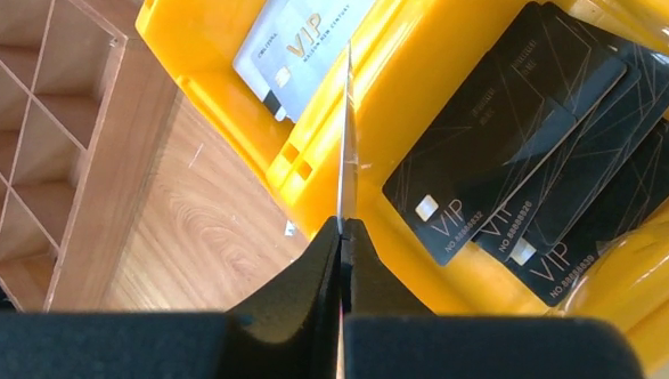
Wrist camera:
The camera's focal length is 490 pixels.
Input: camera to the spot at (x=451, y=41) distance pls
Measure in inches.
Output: around 7.2 in
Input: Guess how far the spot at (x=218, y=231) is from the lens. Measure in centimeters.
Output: around 34.5 cm
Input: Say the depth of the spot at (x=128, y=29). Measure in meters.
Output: around 0.314 m
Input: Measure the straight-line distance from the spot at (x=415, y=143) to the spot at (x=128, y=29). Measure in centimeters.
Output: around 20.2 cm
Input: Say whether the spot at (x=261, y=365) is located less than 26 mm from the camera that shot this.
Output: no
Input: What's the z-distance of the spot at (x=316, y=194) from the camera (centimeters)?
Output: around 20.1 cm
